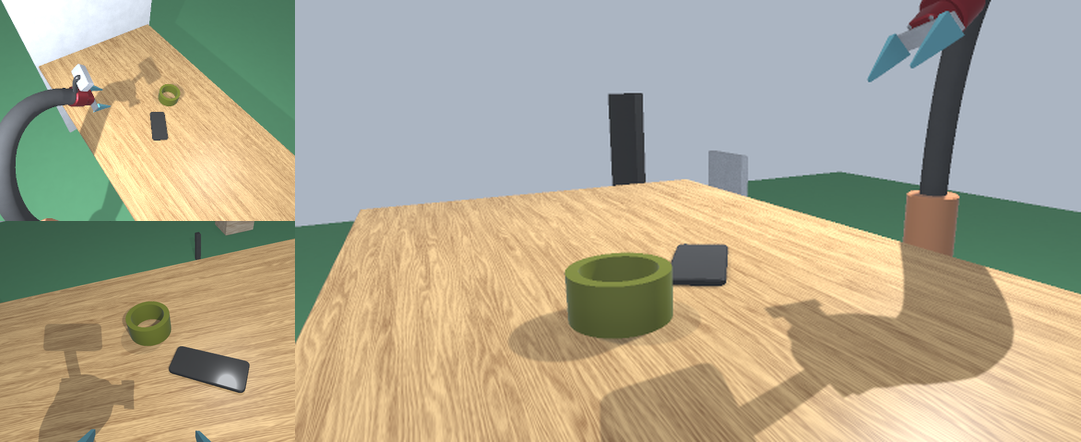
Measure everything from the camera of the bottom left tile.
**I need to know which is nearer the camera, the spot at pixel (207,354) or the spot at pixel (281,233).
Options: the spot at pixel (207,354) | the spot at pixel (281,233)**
the spot at pixel (207,354)

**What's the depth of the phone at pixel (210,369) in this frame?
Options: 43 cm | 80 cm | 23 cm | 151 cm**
43 cm

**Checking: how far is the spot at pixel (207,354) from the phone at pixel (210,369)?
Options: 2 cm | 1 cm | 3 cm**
3 cm

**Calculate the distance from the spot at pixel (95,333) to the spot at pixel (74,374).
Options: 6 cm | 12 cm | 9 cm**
12 cm

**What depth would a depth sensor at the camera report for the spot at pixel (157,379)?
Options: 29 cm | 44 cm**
44 cm

